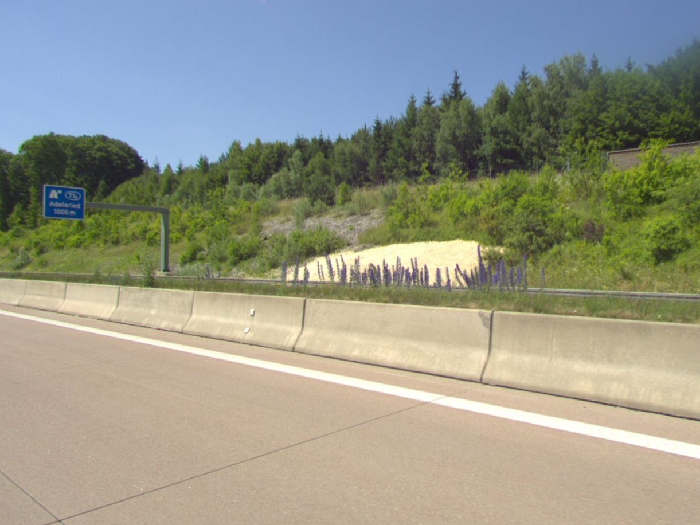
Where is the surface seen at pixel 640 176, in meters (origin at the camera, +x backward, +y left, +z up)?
(-35.83, -19.06, 5.50)

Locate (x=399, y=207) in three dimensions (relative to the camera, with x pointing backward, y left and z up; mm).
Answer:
(-50627, -4479, 4799)

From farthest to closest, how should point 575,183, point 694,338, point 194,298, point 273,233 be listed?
point 273,233 → point 575,183 → point 194,298 → point 694,338

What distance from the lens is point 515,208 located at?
130ft

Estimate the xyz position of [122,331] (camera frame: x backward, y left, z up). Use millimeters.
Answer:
(-12252, 4619, -1362)

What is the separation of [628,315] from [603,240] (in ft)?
88.3

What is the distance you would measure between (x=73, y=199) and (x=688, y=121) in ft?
191

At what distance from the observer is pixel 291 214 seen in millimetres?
67989

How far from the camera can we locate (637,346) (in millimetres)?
5409

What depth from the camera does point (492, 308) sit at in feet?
23.0

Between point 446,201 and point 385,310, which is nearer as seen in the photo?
point 385,310

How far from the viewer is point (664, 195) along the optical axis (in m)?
32.6

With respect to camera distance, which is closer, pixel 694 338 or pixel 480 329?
pixel 694 338

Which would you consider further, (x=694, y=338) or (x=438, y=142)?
(x=438, y=142)

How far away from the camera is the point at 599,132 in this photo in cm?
5715

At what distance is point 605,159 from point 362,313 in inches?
1377

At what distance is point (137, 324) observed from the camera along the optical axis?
1292cm

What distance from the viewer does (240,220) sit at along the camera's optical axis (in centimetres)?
7467

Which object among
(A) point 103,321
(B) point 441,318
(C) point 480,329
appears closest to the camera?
(C) point 480,329

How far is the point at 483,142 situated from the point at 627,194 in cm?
3983

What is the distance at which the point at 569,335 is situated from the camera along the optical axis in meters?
5.91

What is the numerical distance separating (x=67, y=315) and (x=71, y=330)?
3685 millimetres

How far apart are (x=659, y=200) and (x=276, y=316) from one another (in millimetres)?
33179
